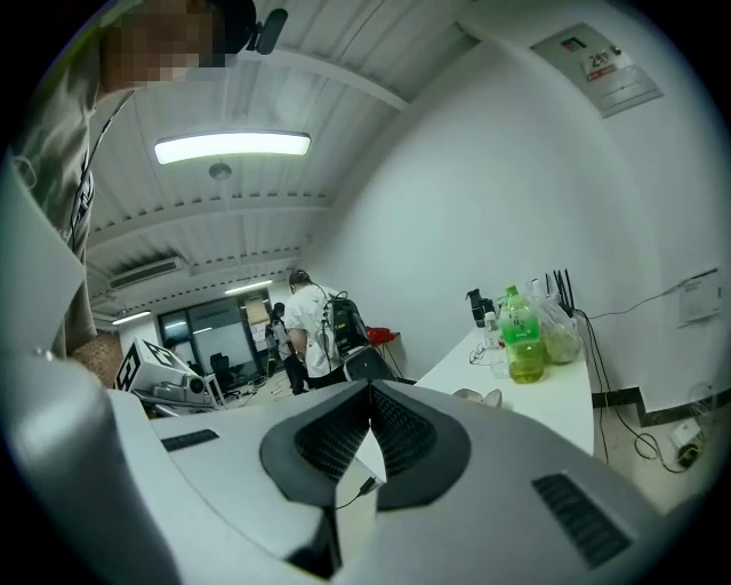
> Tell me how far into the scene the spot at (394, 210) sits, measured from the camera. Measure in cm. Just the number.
151
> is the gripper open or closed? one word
Closed
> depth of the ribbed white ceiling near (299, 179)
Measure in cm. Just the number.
185
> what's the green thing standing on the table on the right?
a plastic drink bottle
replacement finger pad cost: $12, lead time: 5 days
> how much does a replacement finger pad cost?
A replacement finger pad costs $12.
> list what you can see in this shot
A gripper, a white table with a bottle and a plastic bag on it, people, a backpack, ceiling lights and a white wall.
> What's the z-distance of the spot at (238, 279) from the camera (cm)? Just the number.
400
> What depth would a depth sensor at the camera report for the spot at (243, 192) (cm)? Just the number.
165
